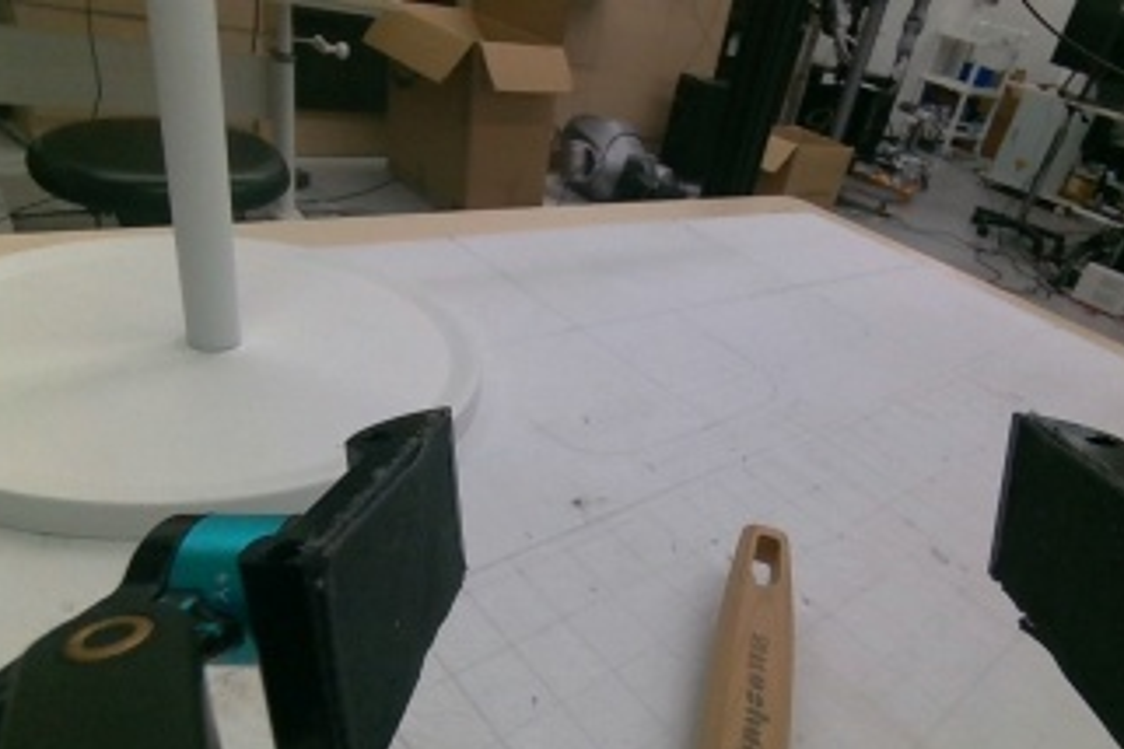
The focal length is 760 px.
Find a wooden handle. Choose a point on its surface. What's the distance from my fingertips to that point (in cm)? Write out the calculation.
Where the fingertips would meet: pixel (720, 469), depth ≈ 11.4 cm
Wooden handle: pixel (751, 677), depth ≈ 20.1 cm
Forward = object depth - fingertip depth = 20.1 - 11.4 = 8.7 cm
Right of the fingertips ≈ 1.6 cm
Down from the fingertips ≈ 6.1 cm
Straight-line distance = sqrt(forward^2 + right^2 + down^2) = sqrt(8.7^2 + 1.6^2 + 6.1^2) = 10.7 cm
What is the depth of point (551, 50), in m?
2.127
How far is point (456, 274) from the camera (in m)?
0.432
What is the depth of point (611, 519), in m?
0.279
